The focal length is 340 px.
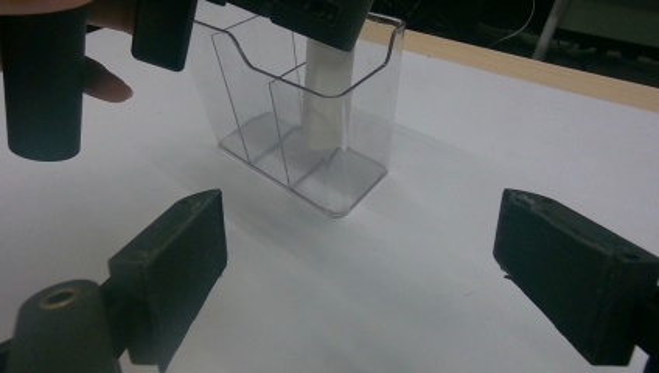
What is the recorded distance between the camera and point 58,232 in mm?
216

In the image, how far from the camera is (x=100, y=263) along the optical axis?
19.8 centimetres

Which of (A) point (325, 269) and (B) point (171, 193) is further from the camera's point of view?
(B) point (171, 193)

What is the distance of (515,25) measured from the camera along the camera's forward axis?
165.2cm

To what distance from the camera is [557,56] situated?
5.397 feet

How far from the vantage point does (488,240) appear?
196 mm

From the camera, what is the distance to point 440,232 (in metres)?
0.202

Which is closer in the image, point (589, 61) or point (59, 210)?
point (59, 210)

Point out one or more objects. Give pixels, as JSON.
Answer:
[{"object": "clear divided holder", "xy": [311, 132]}]

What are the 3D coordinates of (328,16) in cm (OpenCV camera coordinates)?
(0.0, -6.6, 13.0)

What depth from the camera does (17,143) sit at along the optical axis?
0.141m

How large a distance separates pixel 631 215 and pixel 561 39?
1884 mm

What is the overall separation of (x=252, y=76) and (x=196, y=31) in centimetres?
4.6

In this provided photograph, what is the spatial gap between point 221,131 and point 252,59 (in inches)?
2.41

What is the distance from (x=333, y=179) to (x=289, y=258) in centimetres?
5.2

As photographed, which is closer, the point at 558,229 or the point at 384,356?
the point at 558,229

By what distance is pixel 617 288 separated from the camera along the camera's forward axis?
0.197ft

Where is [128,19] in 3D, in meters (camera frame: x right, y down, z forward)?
(-0.088, -0.073, 0.148)
